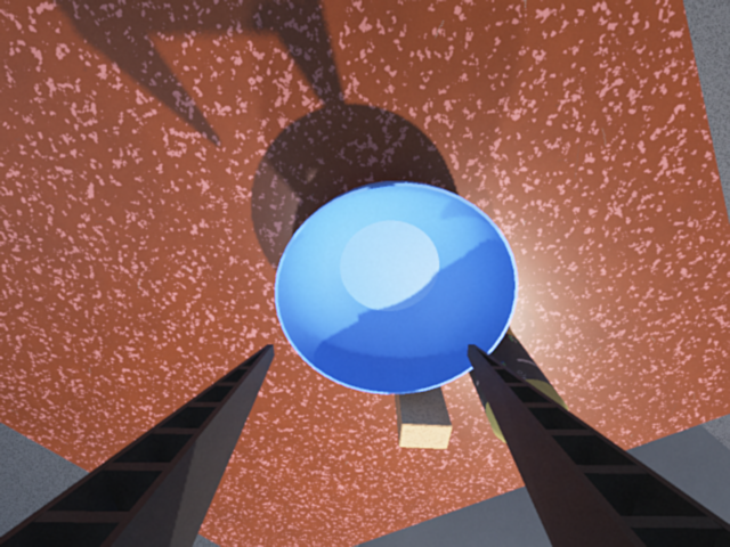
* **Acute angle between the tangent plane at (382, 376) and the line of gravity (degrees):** 8
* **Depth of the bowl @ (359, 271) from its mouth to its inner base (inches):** 2
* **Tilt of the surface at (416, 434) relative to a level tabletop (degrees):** 0
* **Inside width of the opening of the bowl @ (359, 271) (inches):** 6
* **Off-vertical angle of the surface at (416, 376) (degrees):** 6
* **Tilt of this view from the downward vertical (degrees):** 25
